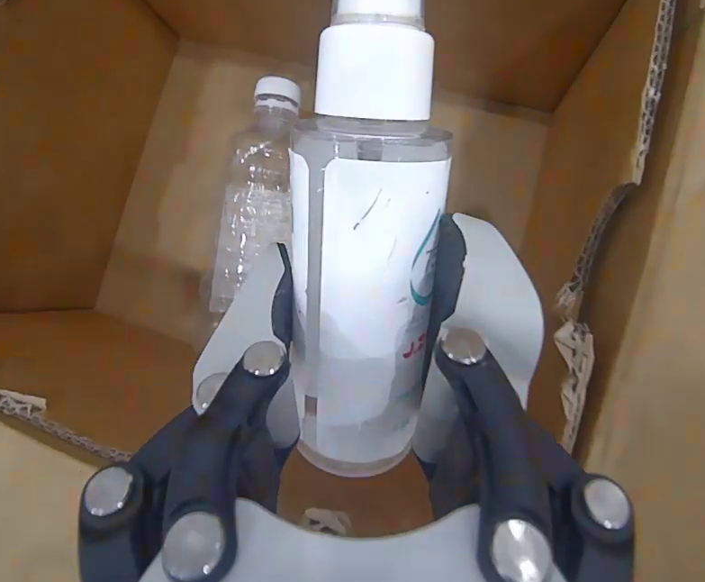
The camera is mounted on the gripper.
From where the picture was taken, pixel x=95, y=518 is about 0.069 m away.
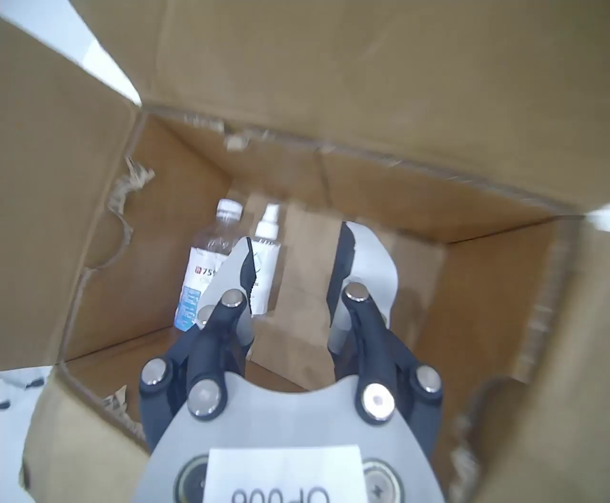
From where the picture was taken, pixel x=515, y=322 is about 0.115 m away.
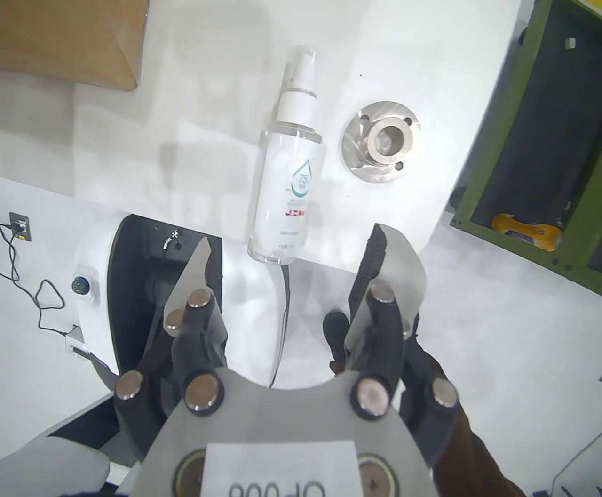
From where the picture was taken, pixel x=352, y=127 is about 0.163 m away.
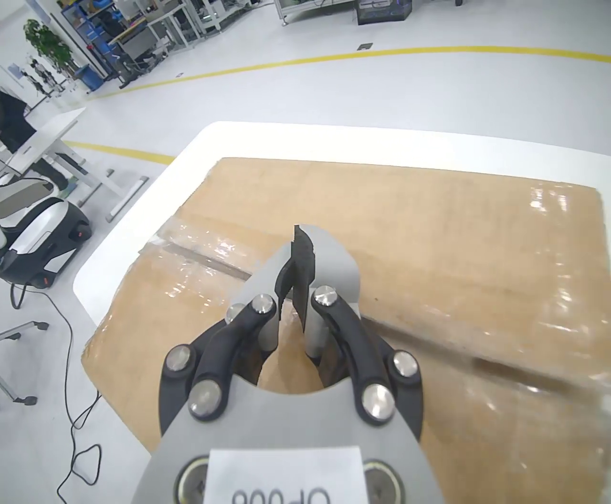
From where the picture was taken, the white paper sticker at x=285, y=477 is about 0.047 m away.
